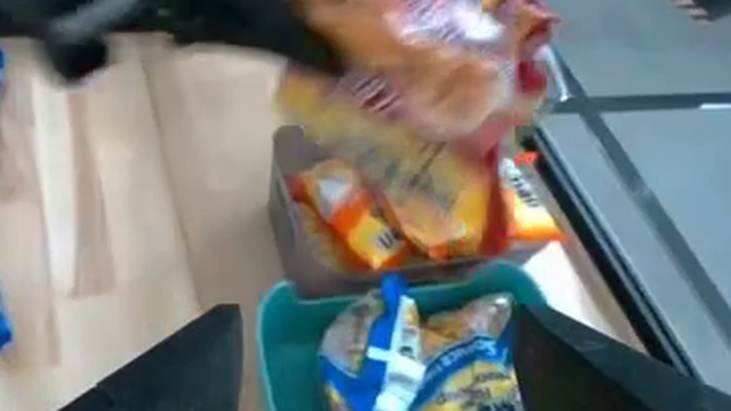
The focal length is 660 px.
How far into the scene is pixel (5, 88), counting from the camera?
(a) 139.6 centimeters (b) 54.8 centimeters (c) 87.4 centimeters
b
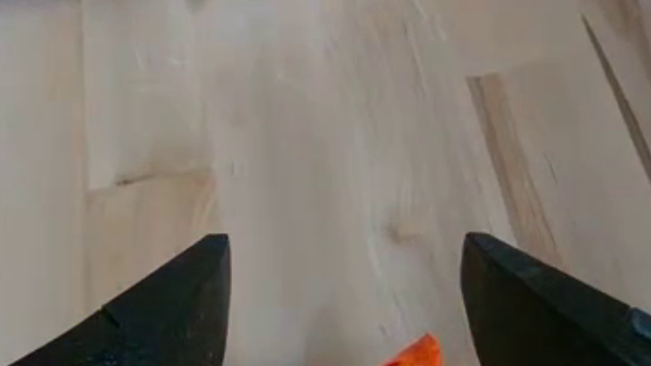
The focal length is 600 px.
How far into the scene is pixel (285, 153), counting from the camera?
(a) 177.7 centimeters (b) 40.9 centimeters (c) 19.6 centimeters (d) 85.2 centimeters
c
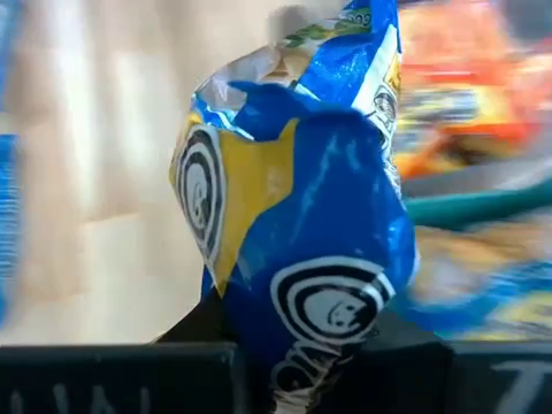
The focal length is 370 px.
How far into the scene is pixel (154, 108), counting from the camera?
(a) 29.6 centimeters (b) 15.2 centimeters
a
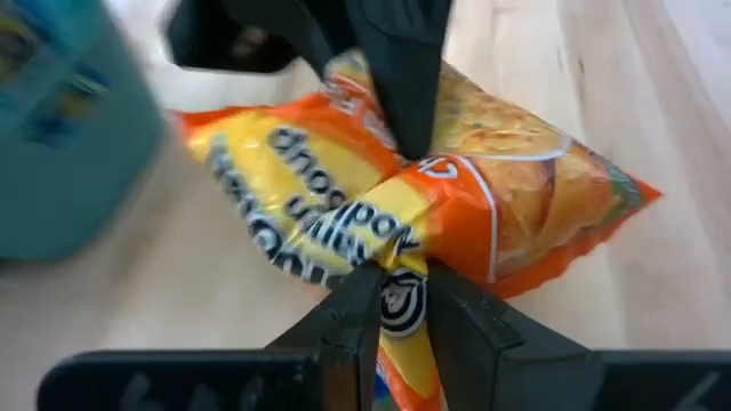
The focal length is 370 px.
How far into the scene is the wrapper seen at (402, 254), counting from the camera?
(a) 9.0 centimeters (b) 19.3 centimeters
a
